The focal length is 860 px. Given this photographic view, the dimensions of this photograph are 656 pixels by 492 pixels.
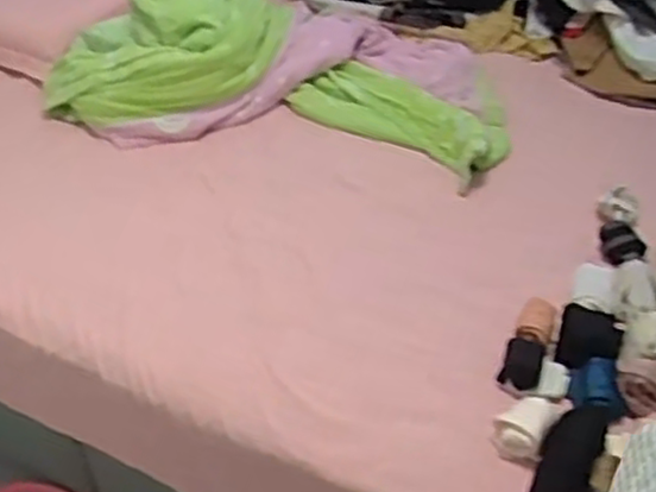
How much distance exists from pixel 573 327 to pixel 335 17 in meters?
1.062

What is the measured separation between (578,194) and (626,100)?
31.8 centimetres

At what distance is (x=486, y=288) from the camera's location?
1.324 meters

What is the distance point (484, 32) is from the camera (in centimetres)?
190.9

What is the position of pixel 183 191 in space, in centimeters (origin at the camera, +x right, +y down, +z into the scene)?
(-26.2, -9.8, 155.9)

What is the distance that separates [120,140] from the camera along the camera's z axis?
168.3 centimetres

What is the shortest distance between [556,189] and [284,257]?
19.70 inches

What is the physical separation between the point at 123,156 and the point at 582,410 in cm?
97.2

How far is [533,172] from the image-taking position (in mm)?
1565

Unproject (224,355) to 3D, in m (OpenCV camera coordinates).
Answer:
(-0.154, 0.163, 1.273)

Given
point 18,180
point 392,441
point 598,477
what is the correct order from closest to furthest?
point 598,477 < point 392,441 < point 18,180

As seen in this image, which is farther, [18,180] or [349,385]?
[18,180]

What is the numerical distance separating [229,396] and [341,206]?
45.5 cm

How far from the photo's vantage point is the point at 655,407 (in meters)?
1.115

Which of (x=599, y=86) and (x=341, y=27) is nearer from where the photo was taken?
(x=599, y=86)

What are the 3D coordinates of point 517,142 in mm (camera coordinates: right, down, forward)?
(352, -193, 1607)

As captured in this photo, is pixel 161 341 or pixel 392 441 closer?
pixel 392 441

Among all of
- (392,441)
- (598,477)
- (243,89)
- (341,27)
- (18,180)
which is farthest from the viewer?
(341,27)

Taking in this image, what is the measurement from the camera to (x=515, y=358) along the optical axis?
3.859ft

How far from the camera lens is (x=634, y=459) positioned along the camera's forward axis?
393 millimetres

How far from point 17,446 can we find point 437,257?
0.921m

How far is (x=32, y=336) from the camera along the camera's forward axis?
132.9 centimetres

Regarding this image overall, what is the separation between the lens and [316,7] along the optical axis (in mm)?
2071
